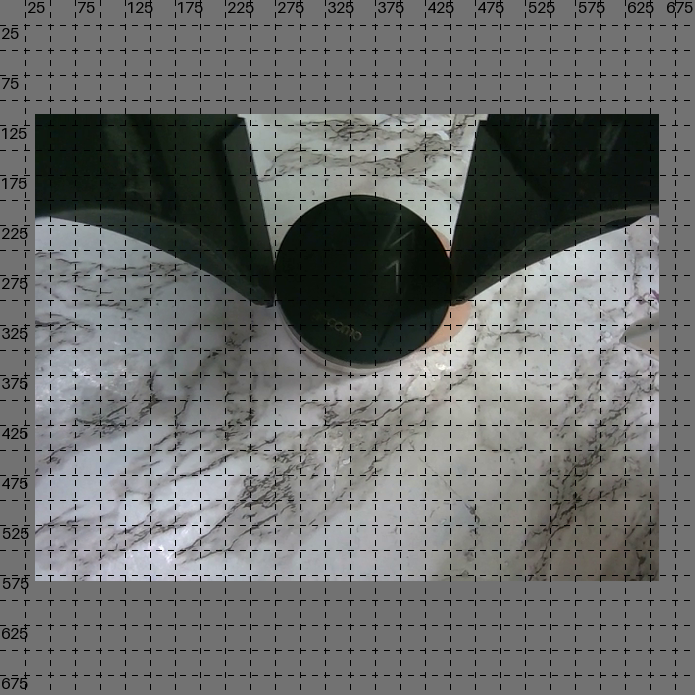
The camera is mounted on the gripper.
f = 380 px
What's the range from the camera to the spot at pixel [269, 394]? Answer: 14.3 cm
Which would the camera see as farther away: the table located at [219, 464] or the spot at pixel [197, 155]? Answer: the table located at [219, 464]
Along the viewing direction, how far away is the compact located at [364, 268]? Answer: 13.3 cm
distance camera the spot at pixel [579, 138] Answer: 6.7 cm
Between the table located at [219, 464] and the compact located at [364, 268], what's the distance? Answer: 8.4 cm
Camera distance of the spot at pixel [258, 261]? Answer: 13.0 cm
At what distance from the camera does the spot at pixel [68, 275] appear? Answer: 13.2 cm
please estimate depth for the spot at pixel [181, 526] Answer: 12.2 cm
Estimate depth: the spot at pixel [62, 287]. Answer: 13.0 cm
